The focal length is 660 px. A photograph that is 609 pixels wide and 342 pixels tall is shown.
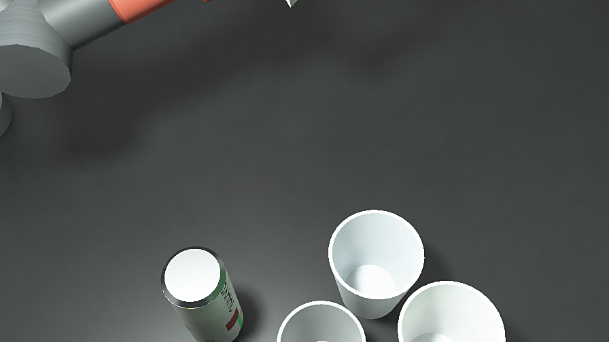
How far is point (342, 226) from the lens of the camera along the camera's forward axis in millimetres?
588

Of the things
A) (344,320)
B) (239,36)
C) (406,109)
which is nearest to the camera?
(344,320)

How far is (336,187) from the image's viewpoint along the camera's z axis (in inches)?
28.28

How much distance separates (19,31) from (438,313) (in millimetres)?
419

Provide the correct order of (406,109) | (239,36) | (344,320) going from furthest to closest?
(239,36), (406,109), (344,320)

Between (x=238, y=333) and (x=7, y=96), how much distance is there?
41.2cm

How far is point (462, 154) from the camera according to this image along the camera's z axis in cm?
73.4

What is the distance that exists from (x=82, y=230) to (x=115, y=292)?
83 mm

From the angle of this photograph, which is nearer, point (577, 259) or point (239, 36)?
point (577, 259)

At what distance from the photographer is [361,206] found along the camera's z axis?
2.317ft

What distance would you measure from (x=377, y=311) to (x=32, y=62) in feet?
1.183

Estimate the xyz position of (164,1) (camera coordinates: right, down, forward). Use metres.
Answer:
(-0.110, -0.134, 0.520)

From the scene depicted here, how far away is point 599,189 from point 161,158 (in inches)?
18.85

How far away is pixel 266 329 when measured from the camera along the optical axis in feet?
2.117

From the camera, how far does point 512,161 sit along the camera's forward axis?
2.387ft

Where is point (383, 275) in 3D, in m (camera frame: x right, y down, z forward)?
(0.079, 0.105, 0.664)

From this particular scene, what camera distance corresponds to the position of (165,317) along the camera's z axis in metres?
0.654

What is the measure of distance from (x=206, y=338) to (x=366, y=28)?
1.420 feet

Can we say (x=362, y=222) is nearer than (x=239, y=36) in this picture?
Yes

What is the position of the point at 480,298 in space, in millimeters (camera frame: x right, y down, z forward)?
(146, 105, 546)

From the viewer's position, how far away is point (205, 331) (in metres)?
0.583

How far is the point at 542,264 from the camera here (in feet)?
2.194

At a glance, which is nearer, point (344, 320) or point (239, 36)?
point (344, 320)
